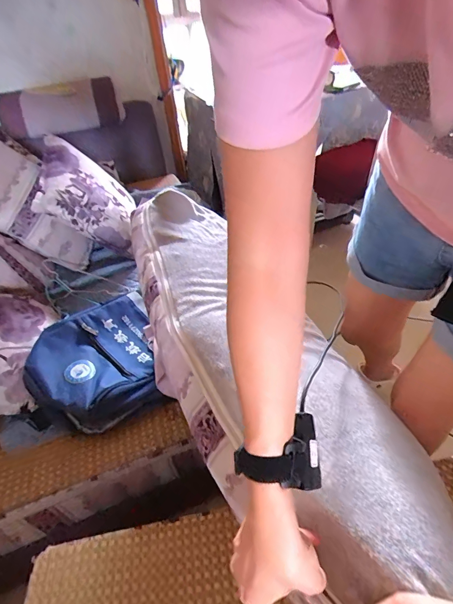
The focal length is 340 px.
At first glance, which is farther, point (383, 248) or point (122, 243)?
point (122, 243)

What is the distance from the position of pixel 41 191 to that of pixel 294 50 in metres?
1.058

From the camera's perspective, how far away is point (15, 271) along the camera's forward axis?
1.033 meters

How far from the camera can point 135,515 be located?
29.21 inches

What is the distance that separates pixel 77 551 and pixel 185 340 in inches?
15.51

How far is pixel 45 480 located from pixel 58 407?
0.134m

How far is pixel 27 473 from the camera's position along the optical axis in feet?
2.159

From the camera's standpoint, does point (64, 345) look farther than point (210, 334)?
Yes

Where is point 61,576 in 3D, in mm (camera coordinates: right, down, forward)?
(-259, 430, 527)

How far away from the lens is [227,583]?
50.1 cm

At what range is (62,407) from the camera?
69.5 centimetres

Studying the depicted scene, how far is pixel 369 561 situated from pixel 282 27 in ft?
1.416

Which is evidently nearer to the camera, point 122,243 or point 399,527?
point 399,527

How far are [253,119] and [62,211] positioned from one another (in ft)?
3.208

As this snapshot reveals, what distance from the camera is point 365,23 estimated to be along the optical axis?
0.201m

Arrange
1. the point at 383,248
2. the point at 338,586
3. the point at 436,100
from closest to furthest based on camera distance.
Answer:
the point at 436,100 → the point at 338,586 → the point at 383,248

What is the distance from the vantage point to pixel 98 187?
1.172m

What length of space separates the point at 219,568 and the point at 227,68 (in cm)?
63.2

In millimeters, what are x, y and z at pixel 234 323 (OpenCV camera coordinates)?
(7, 17, 273)

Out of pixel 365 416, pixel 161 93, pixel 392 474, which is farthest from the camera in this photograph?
pixel 161 93

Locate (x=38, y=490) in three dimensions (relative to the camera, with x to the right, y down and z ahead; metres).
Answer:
(-0.355, 0.356, 0.636)

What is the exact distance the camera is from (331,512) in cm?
34.8

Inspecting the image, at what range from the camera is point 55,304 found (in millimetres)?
989
